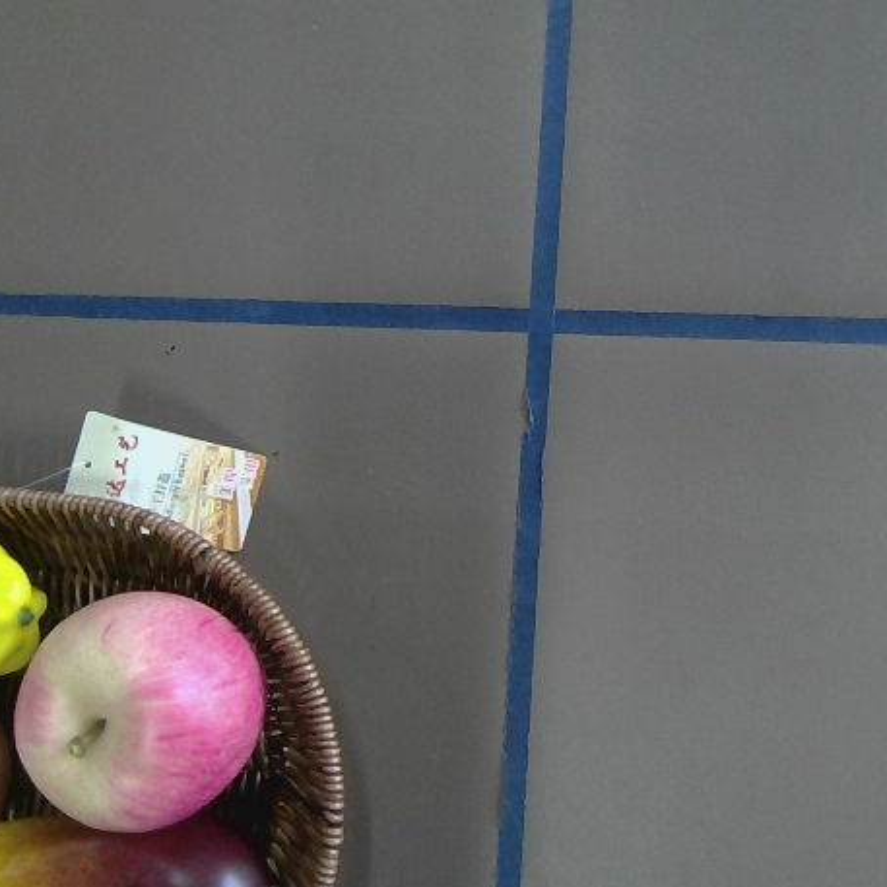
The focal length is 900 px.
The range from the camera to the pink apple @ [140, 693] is 29.5 cm.
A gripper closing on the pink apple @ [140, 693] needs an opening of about 8.1 cm.
